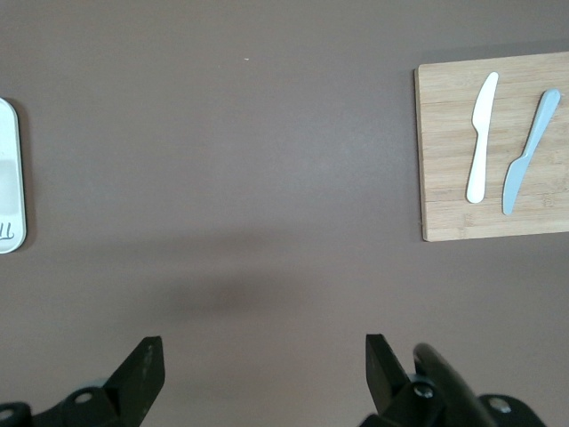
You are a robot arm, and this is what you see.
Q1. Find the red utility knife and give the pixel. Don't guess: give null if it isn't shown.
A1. null

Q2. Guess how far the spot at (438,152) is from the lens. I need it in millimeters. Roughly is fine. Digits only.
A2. 458

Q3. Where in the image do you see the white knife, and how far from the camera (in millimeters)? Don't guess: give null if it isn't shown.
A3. (481,139), 456 millimeters

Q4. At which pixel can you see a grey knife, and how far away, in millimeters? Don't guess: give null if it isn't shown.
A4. (527,151), 456 millimeters

